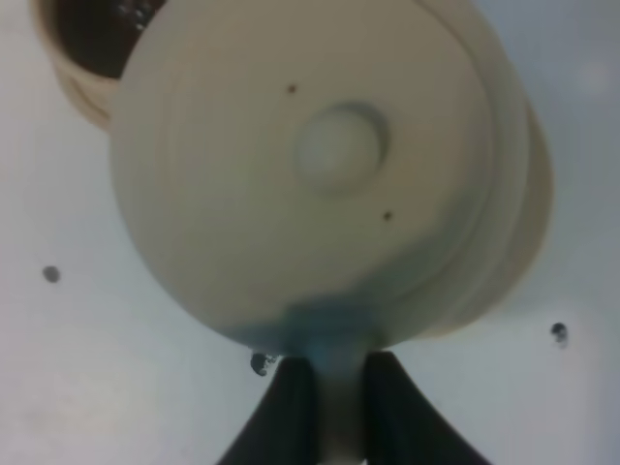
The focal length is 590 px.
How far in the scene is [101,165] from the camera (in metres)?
0.215

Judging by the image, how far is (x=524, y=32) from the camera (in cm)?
21.9

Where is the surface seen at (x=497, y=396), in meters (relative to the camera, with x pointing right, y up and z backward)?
(0.069, -0.061, -0.222)

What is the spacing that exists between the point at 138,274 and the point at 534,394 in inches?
6.05

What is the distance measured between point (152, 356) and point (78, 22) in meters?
0.116

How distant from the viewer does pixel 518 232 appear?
21.7 centimetres

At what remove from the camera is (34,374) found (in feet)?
0.709

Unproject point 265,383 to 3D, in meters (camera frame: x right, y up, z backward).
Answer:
(-0.017, -0.055, -0.219)

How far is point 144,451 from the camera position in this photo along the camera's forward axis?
21.8 cm

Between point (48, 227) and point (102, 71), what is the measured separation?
0.207ft

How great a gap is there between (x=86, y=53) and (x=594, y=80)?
17.8cm

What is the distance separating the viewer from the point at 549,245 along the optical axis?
22.1cm

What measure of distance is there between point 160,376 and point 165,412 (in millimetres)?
13

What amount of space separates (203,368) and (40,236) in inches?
2.99

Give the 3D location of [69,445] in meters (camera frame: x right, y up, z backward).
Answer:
(-0.089, -0.077, -0.217)

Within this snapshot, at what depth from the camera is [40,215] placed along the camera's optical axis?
0.215m

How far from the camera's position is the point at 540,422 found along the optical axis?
0.223 metres

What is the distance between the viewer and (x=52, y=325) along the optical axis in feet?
0.709
